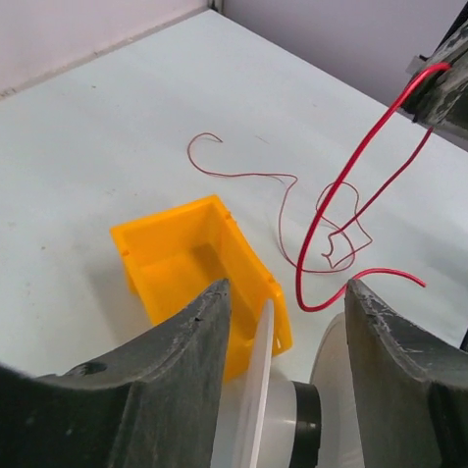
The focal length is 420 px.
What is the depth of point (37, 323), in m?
0.423
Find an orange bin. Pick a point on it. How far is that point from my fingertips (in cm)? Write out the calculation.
Where the fingertips would meet: pixel (287, 290), depth ≈ 14.9 cm
Orange bin: pixel (183, 247), depth ≈ 49.7 cm
Ahead = object depth − fingertip depth = 49.7 − 14.9 = 34.8 cm
Right of the fingertips ≈ -12.6 cm
Down from the fingertips ≈ -0.5 cm
Straight-line distance = √(ahead² + right² + down²) = √(34.8² + (-12.6)² + (-0.5)²) = 37.0 cm
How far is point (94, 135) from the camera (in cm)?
59.0
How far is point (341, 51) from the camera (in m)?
0.829
